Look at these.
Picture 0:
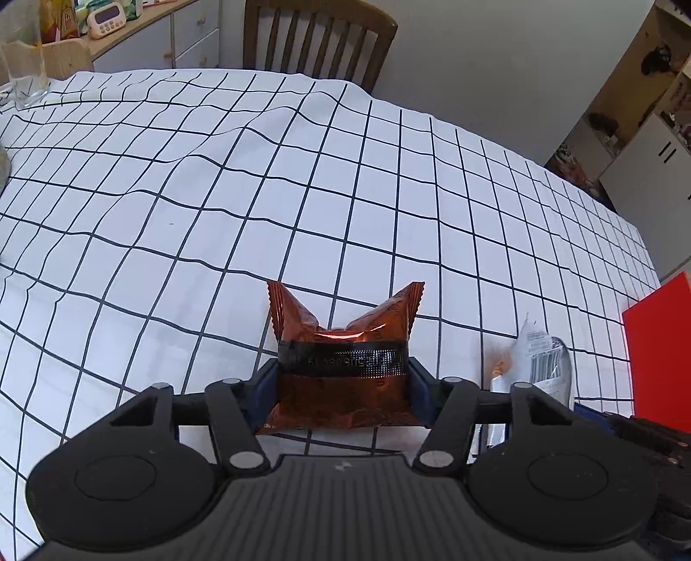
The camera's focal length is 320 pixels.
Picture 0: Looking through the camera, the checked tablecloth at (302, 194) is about 9 inches away.
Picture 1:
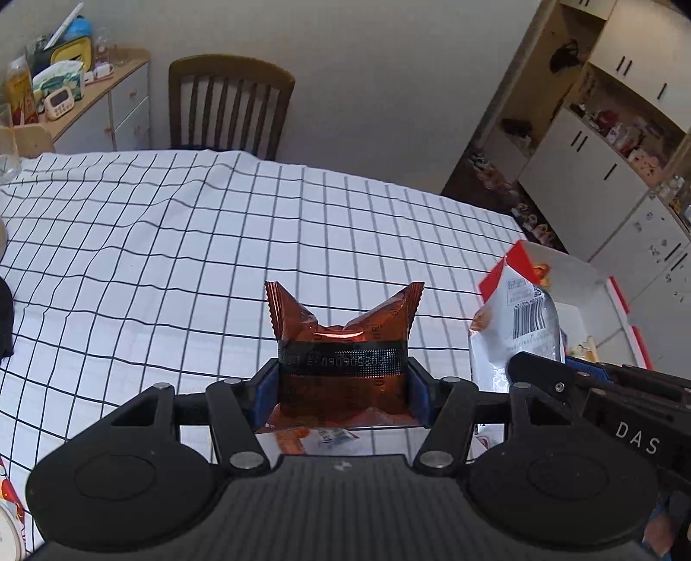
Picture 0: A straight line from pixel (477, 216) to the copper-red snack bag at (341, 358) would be 8 inches long.
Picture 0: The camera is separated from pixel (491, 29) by 24 inches.
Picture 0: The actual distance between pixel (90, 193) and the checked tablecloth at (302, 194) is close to 7 inches.
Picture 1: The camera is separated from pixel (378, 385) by 5 inches.
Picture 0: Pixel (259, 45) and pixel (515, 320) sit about 37 inches from each other.
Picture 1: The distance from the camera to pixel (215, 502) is 2 inches.
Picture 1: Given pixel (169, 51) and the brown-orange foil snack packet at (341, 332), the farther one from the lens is pixel (169, 51).
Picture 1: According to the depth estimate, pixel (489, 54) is 31 inches from the camera.
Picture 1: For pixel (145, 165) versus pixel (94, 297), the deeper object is pixel (145, 165).
